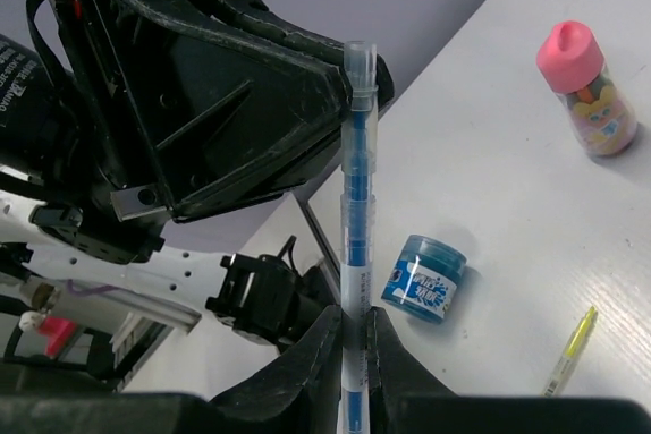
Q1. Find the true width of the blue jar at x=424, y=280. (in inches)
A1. about 2.4 inches

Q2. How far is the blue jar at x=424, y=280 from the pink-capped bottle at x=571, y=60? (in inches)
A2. about 8.3 inches

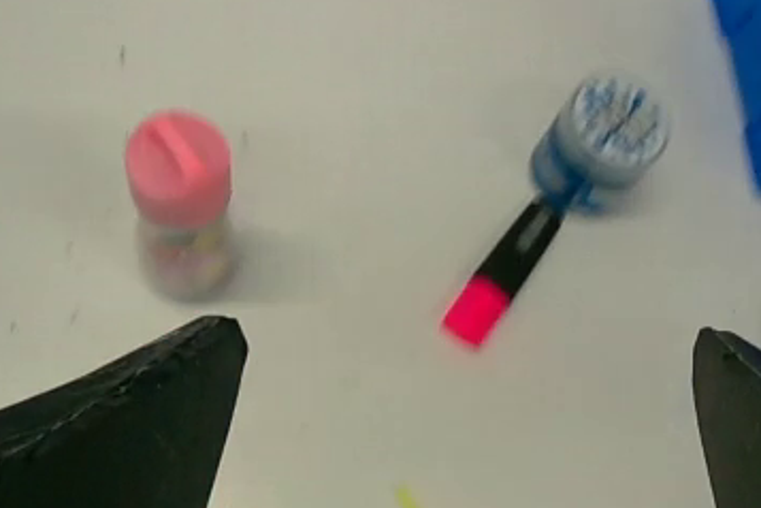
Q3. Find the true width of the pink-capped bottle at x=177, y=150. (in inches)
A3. about 1.5 inches

